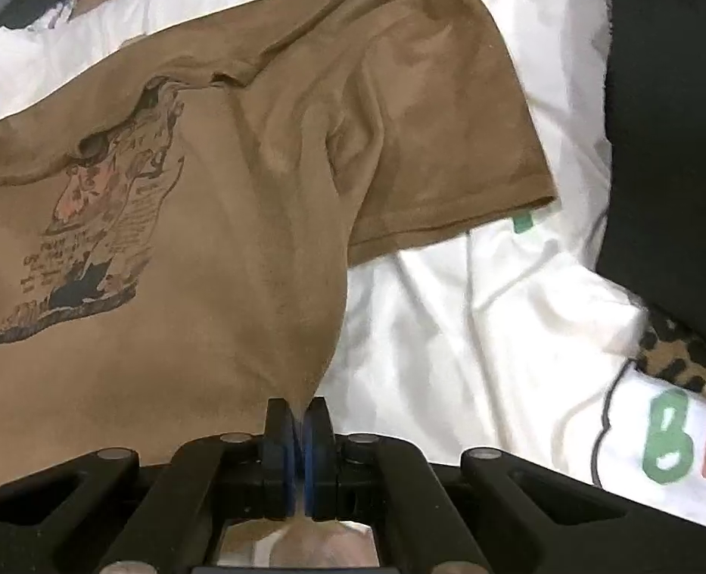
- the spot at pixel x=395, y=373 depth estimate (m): 0.321
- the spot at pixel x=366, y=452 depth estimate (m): 0.100
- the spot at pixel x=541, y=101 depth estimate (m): 0.314
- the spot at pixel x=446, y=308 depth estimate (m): 0.316
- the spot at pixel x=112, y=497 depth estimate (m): 0.073
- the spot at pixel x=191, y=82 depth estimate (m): 0.441
